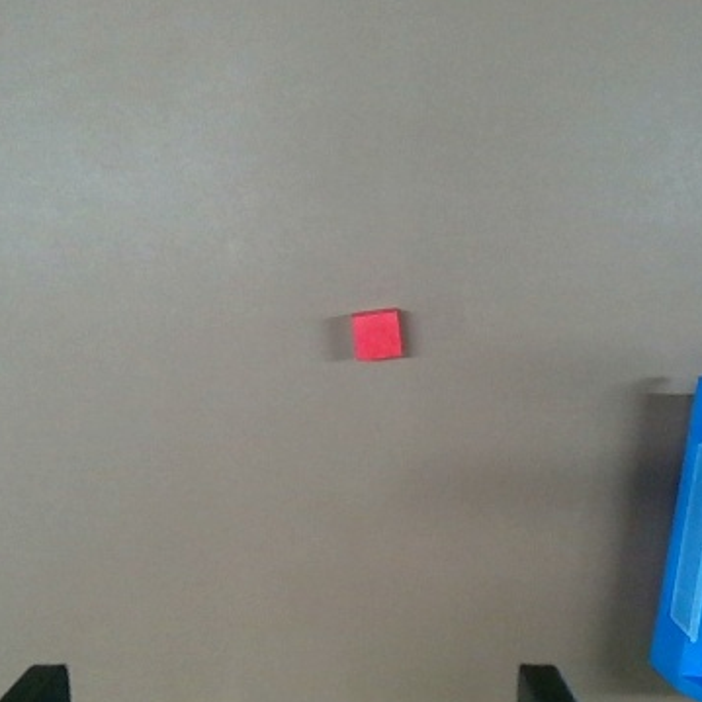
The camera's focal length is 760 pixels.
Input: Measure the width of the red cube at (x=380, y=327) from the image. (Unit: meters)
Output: 0.038
